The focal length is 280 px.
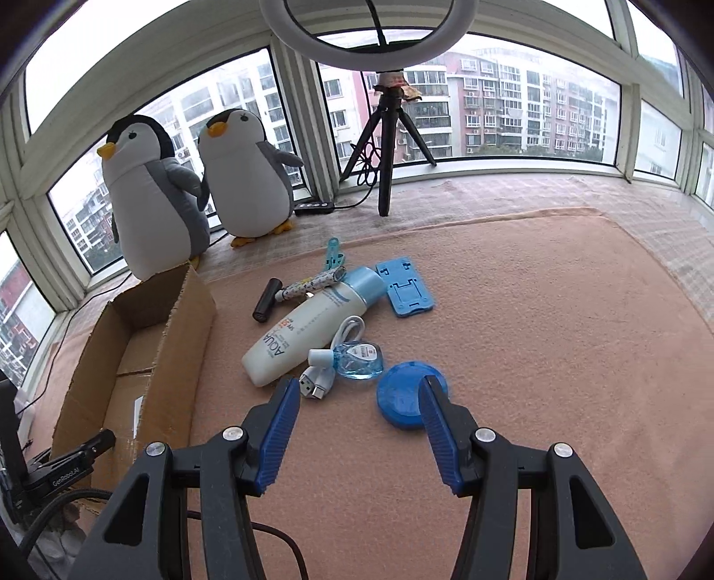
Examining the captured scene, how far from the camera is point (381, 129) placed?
37.1 centimetres

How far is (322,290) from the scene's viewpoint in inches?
9.80

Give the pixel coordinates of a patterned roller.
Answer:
(308,286)

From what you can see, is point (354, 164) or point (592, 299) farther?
point (354, 164)

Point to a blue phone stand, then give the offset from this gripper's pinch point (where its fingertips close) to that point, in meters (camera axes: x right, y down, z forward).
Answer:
[404,290], offset (0.043, -0.055, 0.133)

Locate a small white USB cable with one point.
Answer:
[322, 378]

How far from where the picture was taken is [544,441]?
14.4 cm

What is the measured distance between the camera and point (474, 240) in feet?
1.020

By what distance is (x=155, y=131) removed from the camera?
0.274 metres

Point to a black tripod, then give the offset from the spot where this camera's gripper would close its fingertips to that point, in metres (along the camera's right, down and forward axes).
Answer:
[388, 147], offset (0.044, -0.275, 0.225)

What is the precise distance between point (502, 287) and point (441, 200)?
22.3 cm

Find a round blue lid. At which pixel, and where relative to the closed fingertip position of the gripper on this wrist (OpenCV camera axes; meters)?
[404, 393], offset (0.031, 0.021, 0.052)

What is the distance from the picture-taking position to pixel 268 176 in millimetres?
348

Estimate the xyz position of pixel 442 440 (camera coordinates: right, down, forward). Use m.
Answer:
(0.027, 0.043, 0.080)

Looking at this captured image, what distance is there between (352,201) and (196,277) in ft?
0.931

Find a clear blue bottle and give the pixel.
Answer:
[359, 357]

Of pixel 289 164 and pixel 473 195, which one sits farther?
pixel 473 195

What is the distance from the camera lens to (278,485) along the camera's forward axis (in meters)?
0.157

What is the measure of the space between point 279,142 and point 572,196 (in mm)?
568

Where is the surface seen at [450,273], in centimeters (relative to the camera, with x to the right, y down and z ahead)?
(9.6, -3.8, 27.7)

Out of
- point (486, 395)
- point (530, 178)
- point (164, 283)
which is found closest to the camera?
point (486, 395)

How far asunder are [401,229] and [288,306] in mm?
181

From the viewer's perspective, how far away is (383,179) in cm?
36.9
